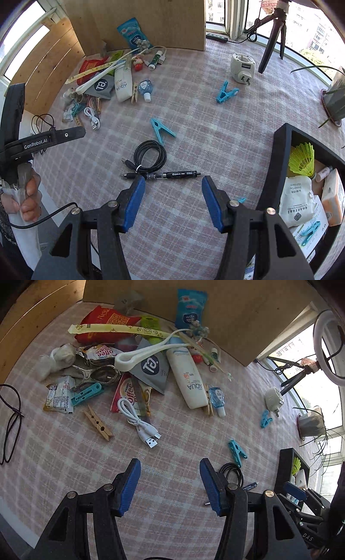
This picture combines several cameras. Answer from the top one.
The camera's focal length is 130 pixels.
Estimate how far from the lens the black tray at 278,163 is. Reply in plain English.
The distance from the camera to the black tray at 278,163 is 15.2 centimetres.
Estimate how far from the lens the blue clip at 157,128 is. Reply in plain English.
The distance from the camera to the blue clip at 157,128 is 21.4 centimetres.
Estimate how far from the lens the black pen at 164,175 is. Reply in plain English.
The distance from the camera to the black pen at 164,175 is 19.7 centimetres.
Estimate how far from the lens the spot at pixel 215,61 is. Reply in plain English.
The distance from the camera to the spot at pixel 215,61 is 24.4 centimetres.
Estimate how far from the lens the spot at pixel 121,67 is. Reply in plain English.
The distance from the camera to the spot at pixel 121,67 is 26.6 centimetres.
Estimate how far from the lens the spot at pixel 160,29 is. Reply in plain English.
The distance from the camera to the spot at pixel 160,29 is 24.4 centimetres.
